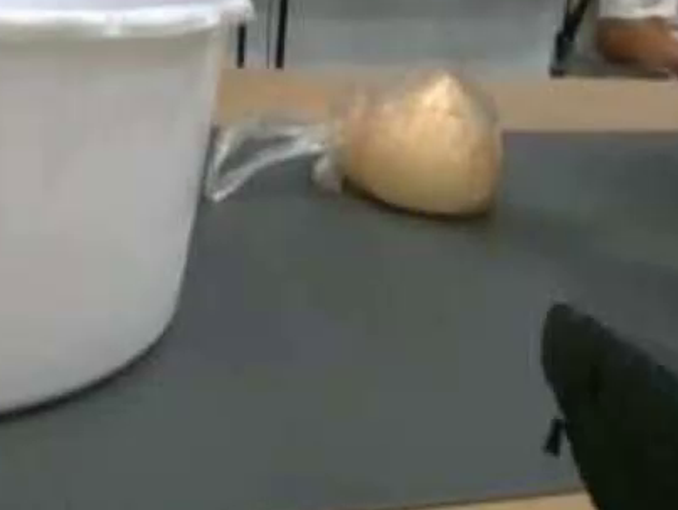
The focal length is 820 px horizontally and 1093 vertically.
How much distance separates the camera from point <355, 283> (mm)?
373 mm.
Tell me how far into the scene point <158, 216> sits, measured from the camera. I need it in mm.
256 mm.
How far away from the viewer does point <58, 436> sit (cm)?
23.6 cm.
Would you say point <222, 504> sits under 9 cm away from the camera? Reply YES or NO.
NO.
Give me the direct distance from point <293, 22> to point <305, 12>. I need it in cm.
5.7 cm.
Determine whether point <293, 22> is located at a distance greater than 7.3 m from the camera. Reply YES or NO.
NO.
